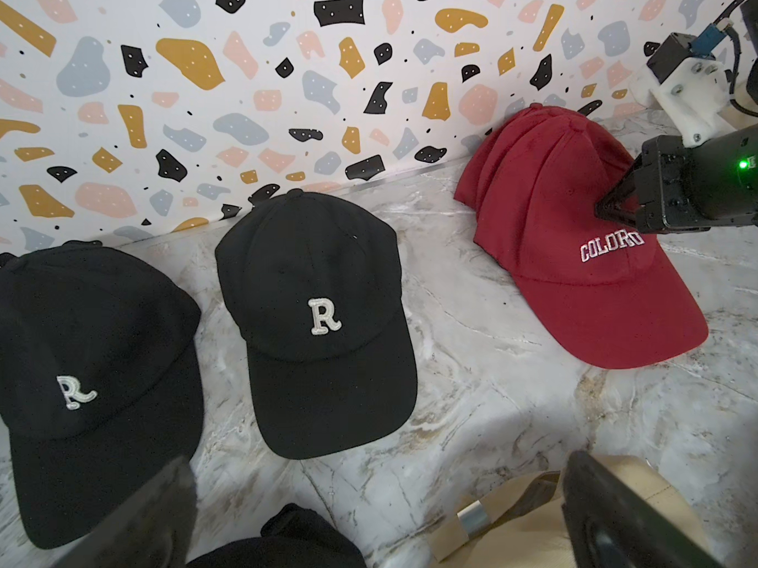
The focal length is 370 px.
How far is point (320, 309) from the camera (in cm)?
33.5
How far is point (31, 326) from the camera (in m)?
0.305
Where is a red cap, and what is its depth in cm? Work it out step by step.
Location: (598, 279)
Opposite edges: (515, 115), (629, 367)
Size in the image = √((629 − 515)² + (367 − 115)²) = 277 px
Actual size ≈ 27.4 cm
Distance from the camera = focal length × actual size ÷ size in the image = 370 × 27.4 ÷ 277 = 36.6 cm
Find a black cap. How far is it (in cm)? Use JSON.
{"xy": [308, 256], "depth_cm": 33.4}
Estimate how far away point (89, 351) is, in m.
0.315
